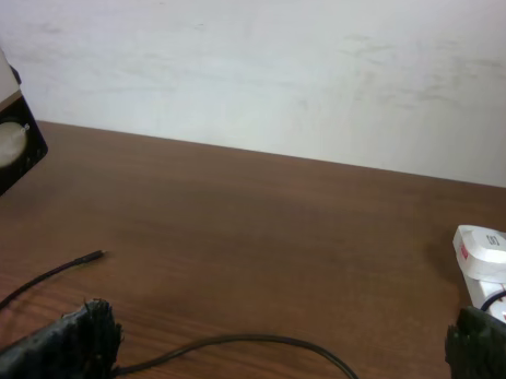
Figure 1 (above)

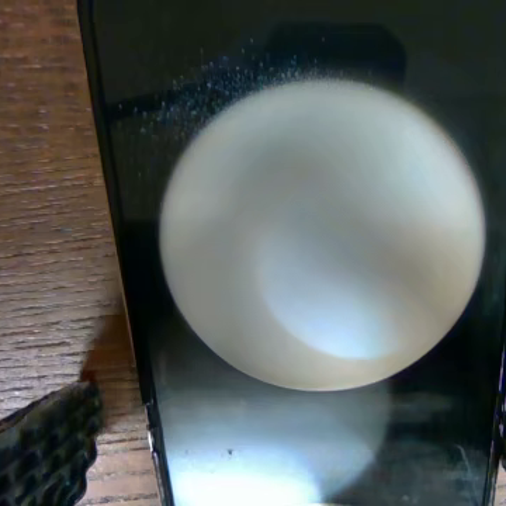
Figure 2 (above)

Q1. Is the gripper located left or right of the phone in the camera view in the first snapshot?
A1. right

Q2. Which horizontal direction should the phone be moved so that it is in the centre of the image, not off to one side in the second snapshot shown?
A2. left

